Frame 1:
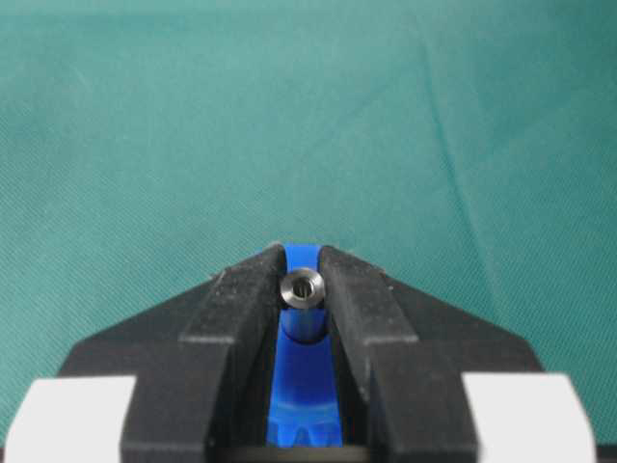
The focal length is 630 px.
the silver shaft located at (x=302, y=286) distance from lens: 153 mm
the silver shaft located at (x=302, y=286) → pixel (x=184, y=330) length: 67 mm
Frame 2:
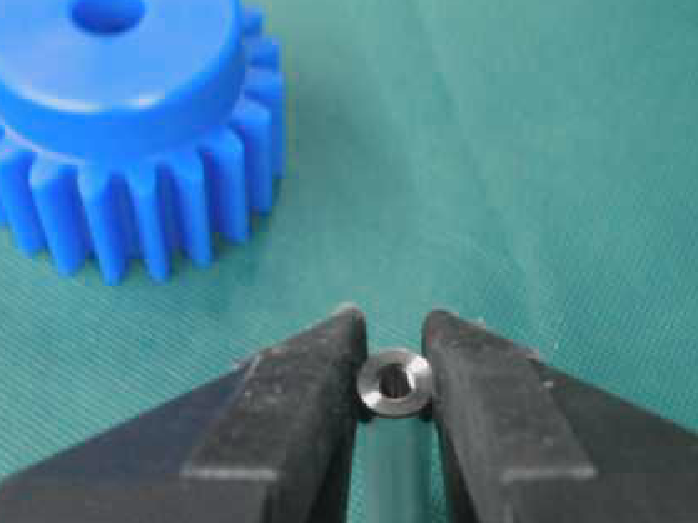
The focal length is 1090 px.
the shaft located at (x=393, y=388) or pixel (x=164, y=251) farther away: pixel (x=164, y=251)
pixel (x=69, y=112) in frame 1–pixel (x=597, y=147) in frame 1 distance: 224 mm
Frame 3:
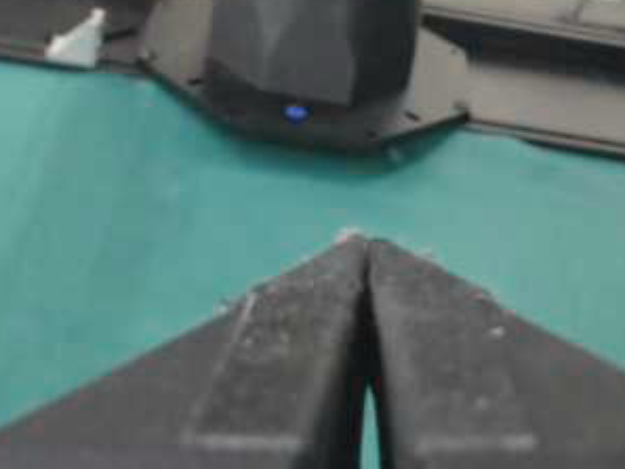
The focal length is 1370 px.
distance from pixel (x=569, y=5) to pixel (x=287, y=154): 458 mm
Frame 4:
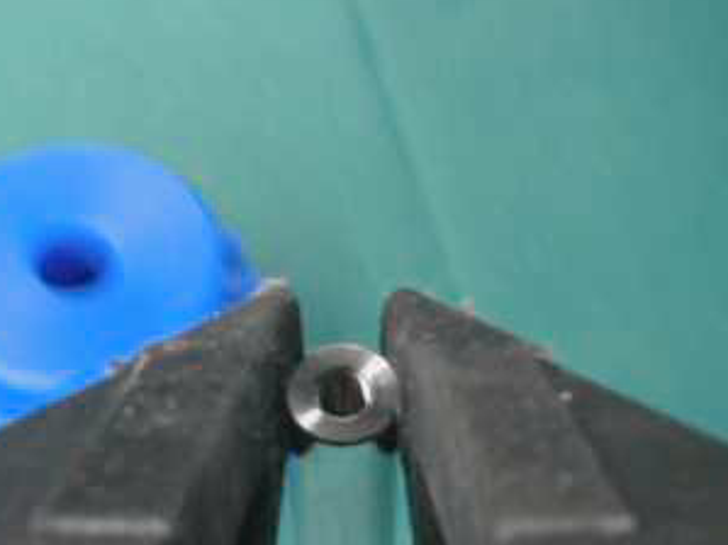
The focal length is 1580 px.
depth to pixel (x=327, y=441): 146 mm
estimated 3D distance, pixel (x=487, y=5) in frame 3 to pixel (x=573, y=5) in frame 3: 78 mm
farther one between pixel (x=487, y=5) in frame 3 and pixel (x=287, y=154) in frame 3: pixel (x=487, y=5) in frame 3
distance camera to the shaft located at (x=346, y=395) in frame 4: 153 mm
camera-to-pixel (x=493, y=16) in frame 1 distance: 306 mm
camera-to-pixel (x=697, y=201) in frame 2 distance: 246 mm
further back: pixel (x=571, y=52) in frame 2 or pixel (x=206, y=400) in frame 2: pixel (x=571, y=52) in frame 2
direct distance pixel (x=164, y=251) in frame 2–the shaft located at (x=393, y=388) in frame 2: 82 mm
